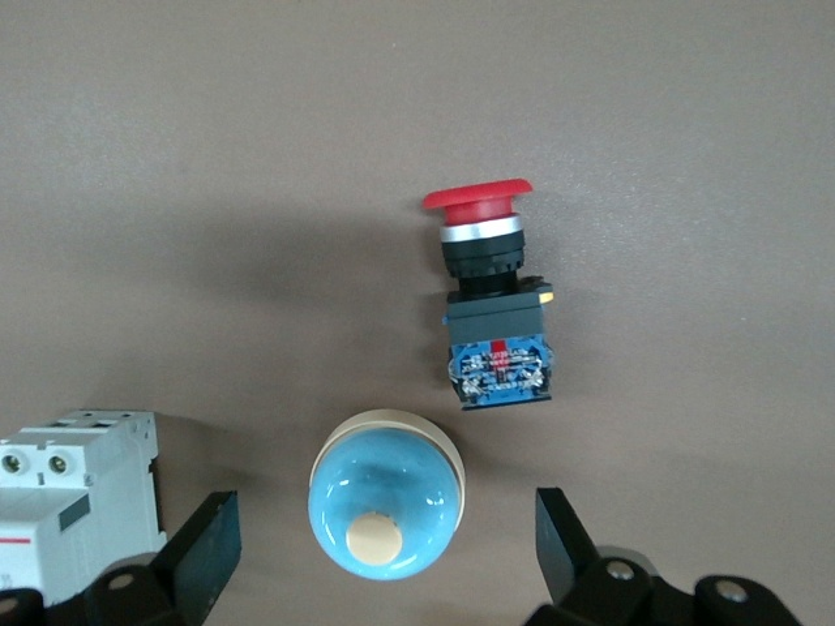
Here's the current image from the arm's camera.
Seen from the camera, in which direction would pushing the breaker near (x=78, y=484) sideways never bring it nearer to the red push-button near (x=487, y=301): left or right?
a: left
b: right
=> a
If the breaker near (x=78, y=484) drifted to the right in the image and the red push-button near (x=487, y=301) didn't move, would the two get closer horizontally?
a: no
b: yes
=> b
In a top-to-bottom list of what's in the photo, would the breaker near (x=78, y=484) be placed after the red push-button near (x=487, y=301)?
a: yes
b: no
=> a
